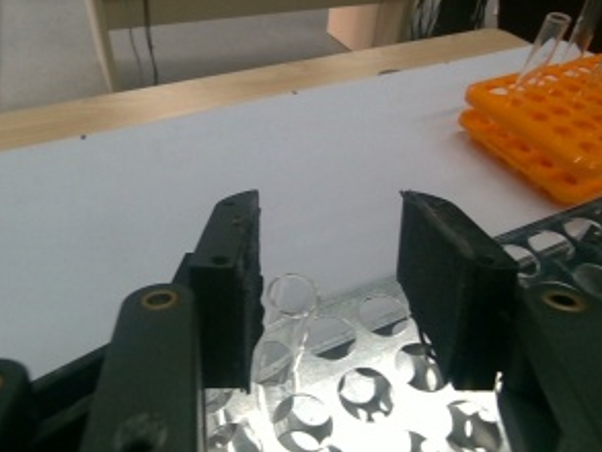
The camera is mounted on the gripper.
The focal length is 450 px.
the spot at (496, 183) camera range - 35.7cm
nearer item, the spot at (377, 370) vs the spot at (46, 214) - The spot at (377, 370)
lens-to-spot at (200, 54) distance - 207.5cm
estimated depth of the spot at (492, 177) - 36.2cm
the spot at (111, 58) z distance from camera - 147.5cm
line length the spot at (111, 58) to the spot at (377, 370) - 160.3cm
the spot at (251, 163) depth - 35.4cm
